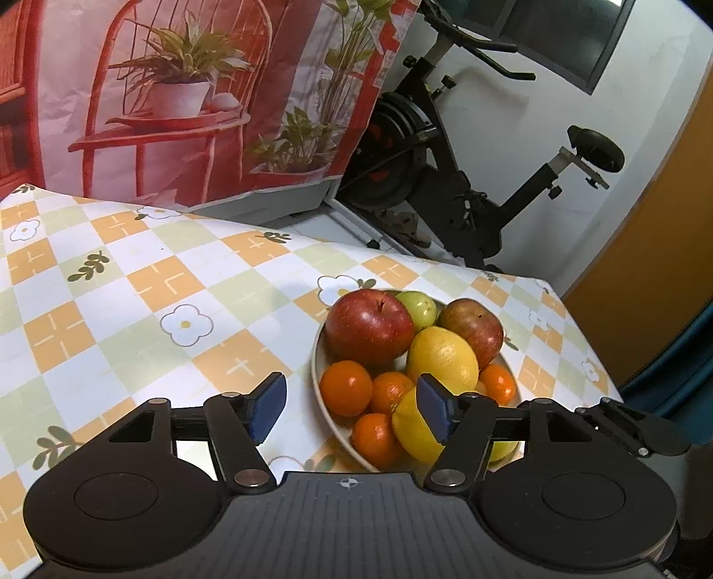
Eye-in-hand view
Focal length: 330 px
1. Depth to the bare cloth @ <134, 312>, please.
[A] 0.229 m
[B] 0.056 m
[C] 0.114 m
A
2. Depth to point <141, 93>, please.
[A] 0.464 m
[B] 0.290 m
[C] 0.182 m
A
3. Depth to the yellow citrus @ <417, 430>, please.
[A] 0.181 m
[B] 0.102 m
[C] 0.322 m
A
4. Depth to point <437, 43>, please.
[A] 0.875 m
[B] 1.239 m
A
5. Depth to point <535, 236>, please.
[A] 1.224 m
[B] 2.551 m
A
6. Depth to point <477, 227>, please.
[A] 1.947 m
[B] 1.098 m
B
